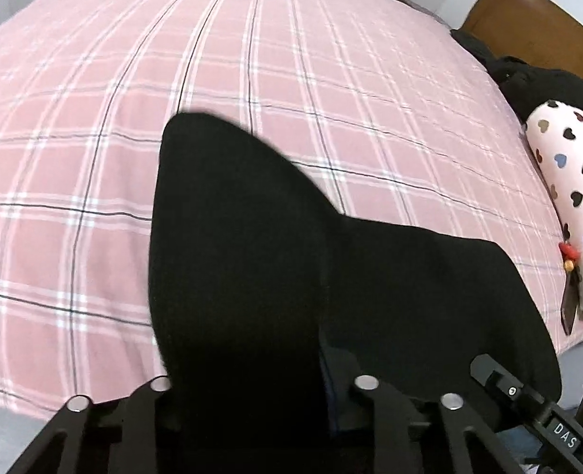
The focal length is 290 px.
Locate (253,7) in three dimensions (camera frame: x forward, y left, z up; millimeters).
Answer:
(496, 70, 516)

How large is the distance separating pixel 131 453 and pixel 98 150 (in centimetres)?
29.1

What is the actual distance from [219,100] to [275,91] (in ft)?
0.260

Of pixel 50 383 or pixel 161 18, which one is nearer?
pixel 50 383

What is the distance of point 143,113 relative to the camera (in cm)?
28.3

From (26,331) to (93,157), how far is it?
0.180m

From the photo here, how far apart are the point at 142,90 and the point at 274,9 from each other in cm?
43.1

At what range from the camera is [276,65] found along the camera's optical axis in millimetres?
388

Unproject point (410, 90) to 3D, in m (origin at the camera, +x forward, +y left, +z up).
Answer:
(0.494, -0.243, 0.294)

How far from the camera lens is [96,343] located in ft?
0.559

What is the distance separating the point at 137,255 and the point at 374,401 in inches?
8.31

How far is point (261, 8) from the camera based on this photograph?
50.4 centimetres

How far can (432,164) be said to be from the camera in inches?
15.44

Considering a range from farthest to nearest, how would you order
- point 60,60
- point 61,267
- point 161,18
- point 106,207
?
point 161,18 → point 60,60 → point 106,207 → point 61,267

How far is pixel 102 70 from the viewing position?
0.296 meters

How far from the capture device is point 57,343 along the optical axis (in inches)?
6.21

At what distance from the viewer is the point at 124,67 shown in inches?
12.15

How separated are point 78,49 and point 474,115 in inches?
33.22

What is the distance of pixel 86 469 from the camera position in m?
0.037

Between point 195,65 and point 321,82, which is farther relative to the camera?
point 321,82

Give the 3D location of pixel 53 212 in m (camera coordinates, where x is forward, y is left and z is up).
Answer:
(0.199, 0.216, 0.027)

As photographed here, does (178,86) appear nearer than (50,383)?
No

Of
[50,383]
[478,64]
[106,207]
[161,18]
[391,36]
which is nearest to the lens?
[50,383]
